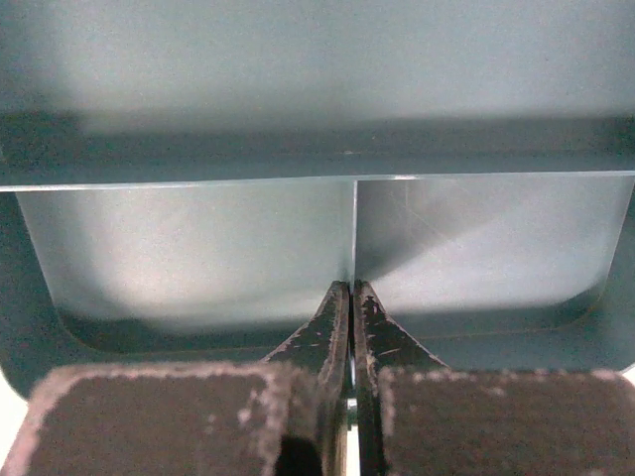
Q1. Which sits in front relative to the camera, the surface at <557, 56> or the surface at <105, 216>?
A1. The surface at <557, 56>

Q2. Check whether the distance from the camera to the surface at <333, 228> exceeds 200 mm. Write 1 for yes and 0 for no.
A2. 0

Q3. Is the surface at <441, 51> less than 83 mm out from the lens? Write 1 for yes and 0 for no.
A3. 0

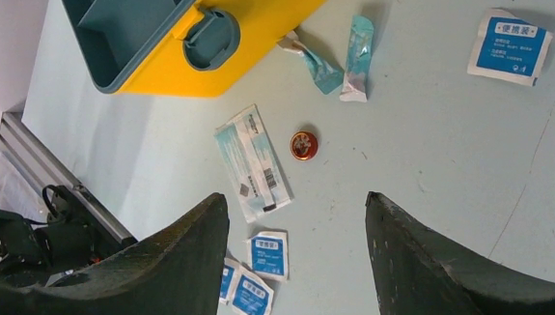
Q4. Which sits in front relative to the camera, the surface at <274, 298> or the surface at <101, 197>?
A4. The surface at <274, 298>

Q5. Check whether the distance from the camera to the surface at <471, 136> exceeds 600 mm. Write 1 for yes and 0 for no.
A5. 0

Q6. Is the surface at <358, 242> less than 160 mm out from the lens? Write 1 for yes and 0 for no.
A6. 0

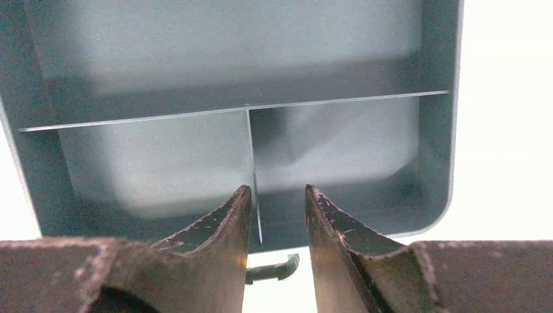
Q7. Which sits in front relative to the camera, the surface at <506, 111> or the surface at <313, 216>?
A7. The surface at <313, 216>

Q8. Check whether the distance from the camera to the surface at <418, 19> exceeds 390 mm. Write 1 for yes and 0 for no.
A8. 0

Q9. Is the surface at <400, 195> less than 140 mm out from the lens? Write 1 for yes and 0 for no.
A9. 0

